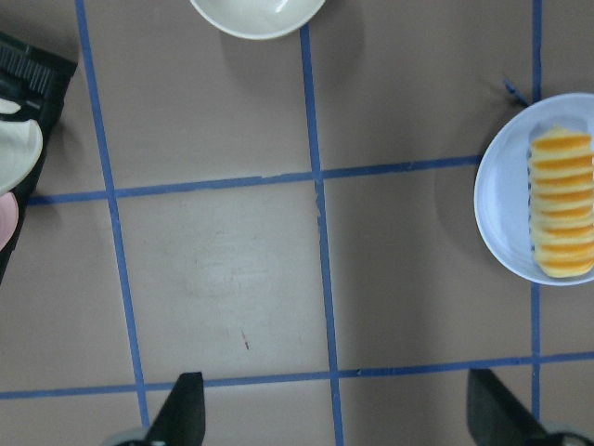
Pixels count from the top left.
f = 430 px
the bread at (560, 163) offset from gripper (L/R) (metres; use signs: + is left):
-0.250
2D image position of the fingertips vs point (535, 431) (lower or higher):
higher
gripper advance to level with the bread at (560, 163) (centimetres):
29.0
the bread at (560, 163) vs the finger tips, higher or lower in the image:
higher
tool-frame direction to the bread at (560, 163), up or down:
up
